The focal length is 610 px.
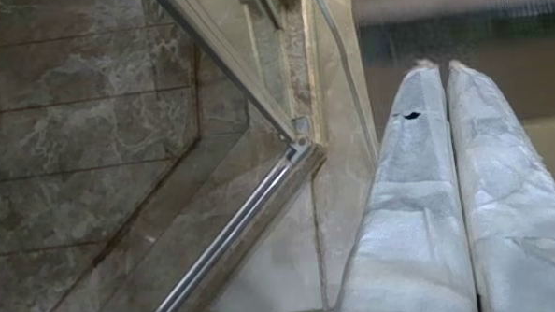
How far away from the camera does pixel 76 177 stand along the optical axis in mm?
615

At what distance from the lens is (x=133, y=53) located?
2.115ft

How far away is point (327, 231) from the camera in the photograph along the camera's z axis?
1.957ft

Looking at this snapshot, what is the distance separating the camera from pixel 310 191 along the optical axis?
609 millimetres

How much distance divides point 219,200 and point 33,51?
25.0cm

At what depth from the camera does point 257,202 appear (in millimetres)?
575

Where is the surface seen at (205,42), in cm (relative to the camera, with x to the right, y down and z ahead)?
(-3.7, -5.7, 31.2)

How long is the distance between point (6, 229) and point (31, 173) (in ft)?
0.177

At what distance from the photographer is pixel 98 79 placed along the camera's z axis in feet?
2.100

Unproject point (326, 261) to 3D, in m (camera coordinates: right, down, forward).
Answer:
(0.045, 0.100, 0.588)

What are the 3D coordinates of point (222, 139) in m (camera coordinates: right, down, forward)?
(-0.054, -0.017, 0.609)

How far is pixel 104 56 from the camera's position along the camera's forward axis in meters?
0.646

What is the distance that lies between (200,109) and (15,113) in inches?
6.88

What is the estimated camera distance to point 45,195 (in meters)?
0.614

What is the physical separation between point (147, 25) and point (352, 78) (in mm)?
218

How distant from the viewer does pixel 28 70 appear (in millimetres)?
651

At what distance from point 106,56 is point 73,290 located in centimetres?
22.8

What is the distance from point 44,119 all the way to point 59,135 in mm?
24
